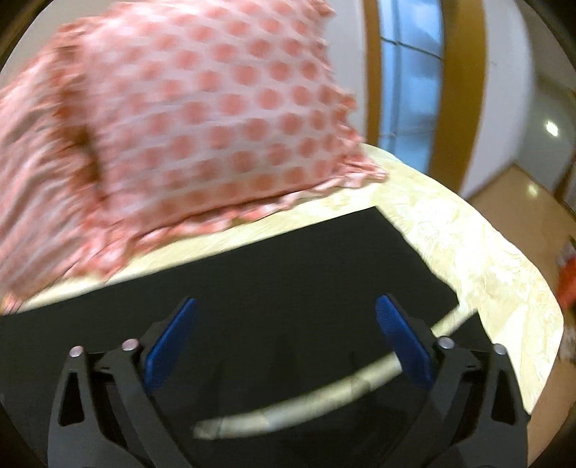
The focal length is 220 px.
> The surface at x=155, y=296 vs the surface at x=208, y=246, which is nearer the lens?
The surface at x=155, y=296.
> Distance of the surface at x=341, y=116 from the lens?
34.5 centimetres.
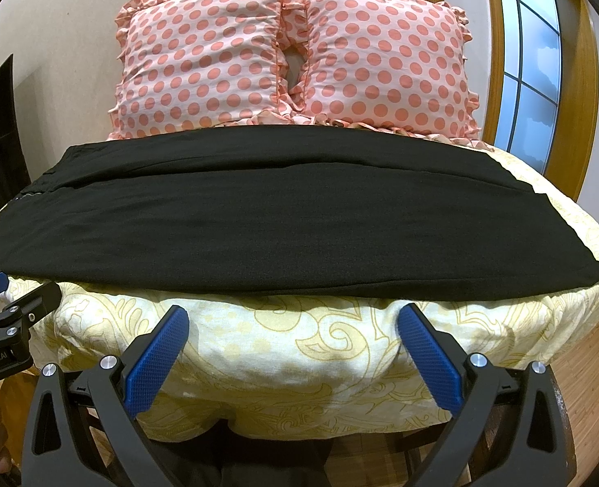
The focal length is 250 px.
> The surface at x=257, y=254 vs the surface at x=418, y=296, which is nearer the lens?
The surface at x=418, y=296.
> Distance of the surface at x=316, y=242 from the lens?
14.7 centimetres.
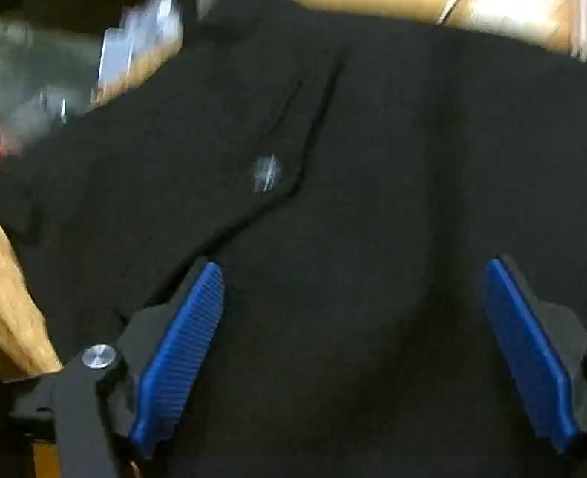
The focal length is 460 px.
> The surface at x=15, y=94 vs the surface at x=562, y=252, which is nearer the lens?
The surface at x=562, y=252.
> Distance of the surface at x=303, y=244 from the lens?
13.3 centimetres.
